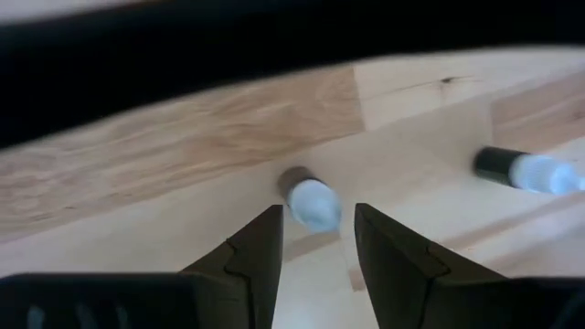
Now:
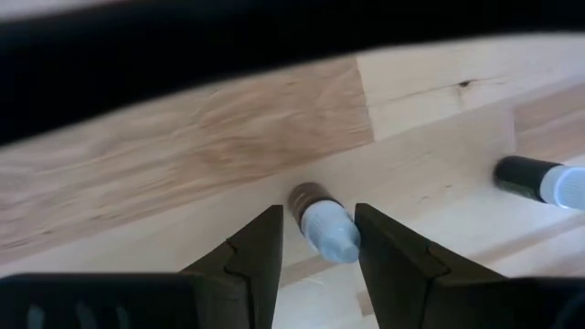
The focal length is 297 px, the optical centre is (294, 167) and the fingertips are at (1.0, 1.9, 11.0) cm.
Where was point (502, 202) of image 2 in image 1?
[480, 188]
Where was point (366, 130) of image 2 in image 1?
[358, 120]
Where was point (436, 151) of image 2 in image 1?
[421, 140]
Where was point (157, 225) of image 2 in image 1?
[168, 203]
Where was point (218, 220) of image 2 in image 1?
[222, 200]
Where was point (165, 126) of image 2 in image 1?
[177, 113]
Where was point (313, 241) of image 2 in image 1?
[301, 216]
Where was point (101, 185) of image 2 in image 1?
[118, 165]
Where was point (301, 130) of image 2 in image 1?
[300, 119]
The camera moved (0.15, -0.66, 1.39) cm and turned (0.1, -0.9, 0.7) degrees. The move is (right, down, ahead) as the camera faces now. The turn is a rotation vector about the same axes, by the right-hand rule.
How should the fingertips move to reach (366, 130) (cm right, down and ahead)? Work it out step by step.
Same point in image 1: (358, 120)
Lens distortion: small
Without the rotation = (358, 120) rotated by (-0.1, 0.9, -0.7) degrees = (362, 120)
Shift in y = 120 - 130 = -10 px
Pixels from centre = 120 - 167 = -47 px
Depth = (focal length * move down - pixels from centre * move ahead) / shift = (297 * (-0.66) - (-47) * 1.39) / (-10) = (-196.02 - (-65.33)) / (-10) = -130.69 / (-10) = 13.1 cm
Right of the camera = (x - centre x) * depth / focal length = (366 - 294) * 13.1 / 297 = 3.2 cm
Down from the camera = (y - centre y) * depth / focal length = (130 - 167) * 13.1 / 297 = -1.6 cm
Offset = (right, down, depth) - fingertips = (3.2, -1.6, 13.1) - (1.0, 1.9, 11.0) = (2.2, -3.5, 2.1) cm
If I closed now, would that point be between the fingertips? no
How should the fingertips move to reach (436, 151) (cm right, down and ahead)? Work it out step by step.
Same point in image 1: (421, 140)
Lens distortion: small
Without the rotation = (421, 140) rotated by (-0.1, 0.9, -0.7) degrees = (426, 139)
Shift in y = 139 - 151 = -12 px
Pixels from centre = 139 - 167 = -28 px
Depth = (focal length * move down - pixels from centre * move ahead) / shift = (297 * (-0.66) - (-28) * 1.39) / (-12) = (-196.02 - (-38.92)) / (-12) = -157.1 / (-12) = 13.1 cm
Right of the camera = (x - centre x) * depth / focal length = (436 - 294) * 13.1 / 297 = 6.3 cm
Down from the camera = (y - centre y) * depth / focal length = (151 - 167) * 13.1 / 297 = -0.7 cm
Offset = (right, down, depth) - fingertips = (6.3, -0.7, 13.1) - (1.0, 1.9, 11.0) = (5.3, -2.6, 2.1) cm
If I closed now, would that point be between the fingertips? no
